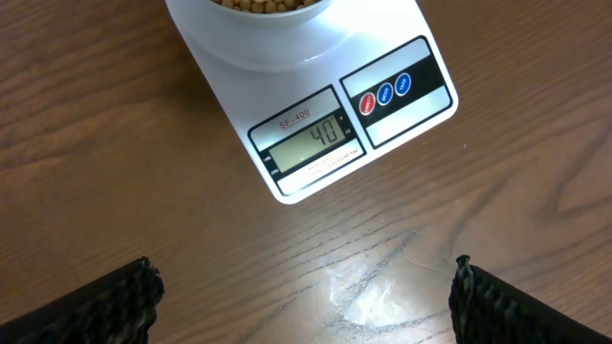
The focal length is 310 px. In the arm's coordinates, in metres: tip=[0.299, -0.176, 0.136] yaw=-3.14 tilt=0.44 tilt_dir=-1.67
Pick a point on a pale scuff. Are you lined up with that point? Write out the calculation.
Pale scuff: at (368, 292)
Where the gripper would land: (298, 212)
Offset right in the image ≈ 0.057 m
Offset up in the image ≈ -0.065 m
Image right, in the arm's axes = (cos(yaw), sin(yaw)) = (cos(-3.14), sin(-3.14)) = (-1.000, -0.002)
Image up, in the arm's axes = (-sin(yaw), cos(yaw)) = (0.002, -1.000)
Move = offset right · image right + offset up · image up = 0.057 · (-1.000, -0.002) + (-0.065) · (0.002, -1.000) = (-0.057, 0.065) m
New position = tip + move = (0.299, -0.176) + (-0.057, 0.065) = (0.242, -0.111) m
Length of the move = √((-0.057)² + 0.065²) = 0.086 m
Lined up (within 0.02 m)? 0.086 ≥ 0.02, so no
